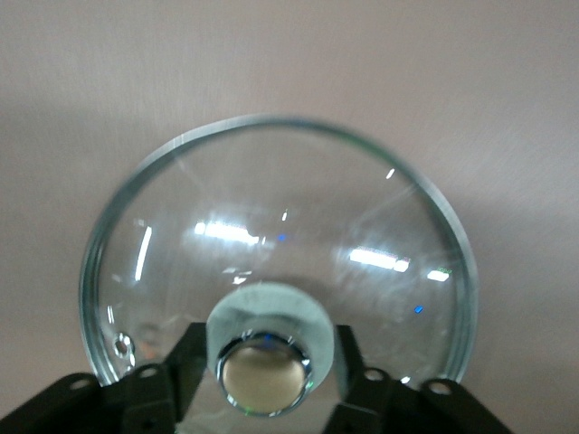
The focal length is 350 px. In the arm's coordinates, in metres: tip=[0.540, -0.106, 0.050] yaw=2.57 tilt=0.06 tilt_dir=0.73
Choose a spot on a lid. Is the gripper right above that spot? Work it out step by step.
Lid: at (271, 199)
Going straight down, the gripper lands at: (270, 353)
Offset right in the image: about -0.001 m
Offset up in the image: about 0.067 m
Image right, in the arm's axes = (cos(yaw), sin(yaw)) = (cos(2.57), sin(2.57)) = (-0.841, 0.541)
Image up, in the arm's axes = (-sin(yaw), cos(yaw)) = (-0.541, -0.841)
Move = offset right * image right + offset up * image up = -0.001 * (-0.841, 0.541) + 0.067 * (-0.541, -0.841) = (-0.035, -0.057) m
New position = tip + move = (0.540, -0.106) + (-0.035, -0.057) = (0.505, -0.163) m
Distance to move = sqrt((-0.035)^2 + (-0.057)^2) = 0.067 m
Lined up (within 0.02 m)? 0.067 >= 0.02, so no
